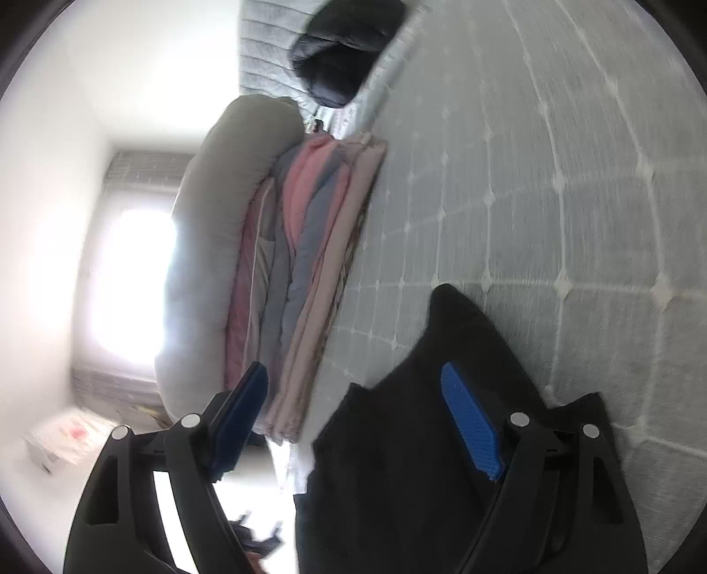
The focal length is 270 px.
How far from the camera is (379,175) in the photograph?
1.718ft

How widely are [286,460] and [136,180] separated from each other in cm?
312.4

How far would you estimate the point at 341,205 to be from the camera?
0.564m

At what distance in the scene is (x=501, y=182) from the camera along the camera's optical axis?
0.699 feet

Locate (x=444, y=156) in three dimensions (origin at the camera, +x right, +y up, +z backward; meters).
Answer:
(0.117, 0.181, -0.310)

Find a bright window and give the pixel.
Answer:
(128, 283)

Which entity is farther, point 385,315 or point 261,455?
point 261,455

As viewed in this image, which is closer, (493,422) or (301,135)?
(493,422)

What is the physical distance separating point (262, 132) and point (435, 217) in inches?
17.14

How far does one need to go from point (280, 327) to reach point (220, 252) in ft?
0.828

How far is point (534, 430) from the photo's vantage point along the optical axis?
6.1cm

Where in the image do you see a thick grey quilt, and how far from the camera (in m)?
(221, 199), 0.521 m

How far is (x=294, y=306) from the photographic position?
0.667m

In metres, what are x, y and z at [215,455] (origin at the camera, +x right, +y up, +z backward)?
(-0.041, -0.047, -0.061)

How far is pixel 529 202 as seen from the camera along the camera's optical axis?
7.13 inches

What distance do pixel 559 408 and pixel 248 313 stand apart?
0.683 metres

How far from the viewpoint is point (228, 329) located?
0.689 metres

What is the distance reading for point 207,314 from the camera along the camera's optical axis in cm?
61.4

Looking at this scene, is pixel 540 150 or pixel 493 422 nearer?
pixel 493 422
